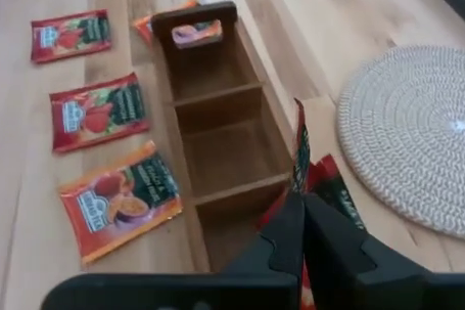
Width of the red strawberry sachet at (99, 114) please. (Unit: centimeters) 7.3 cm
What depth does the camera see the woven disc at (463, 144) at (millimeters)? 266 mm
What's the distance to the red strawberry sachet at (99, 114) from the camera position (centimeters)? 27.9 cm
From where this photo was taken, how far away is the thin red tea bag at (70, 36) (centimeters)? 33.8 cm
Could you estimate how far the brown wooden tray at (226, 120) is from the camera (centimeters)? 26.0 cm
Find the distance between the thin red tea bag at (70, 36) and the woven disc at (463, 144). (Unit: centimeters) 38.5 cm
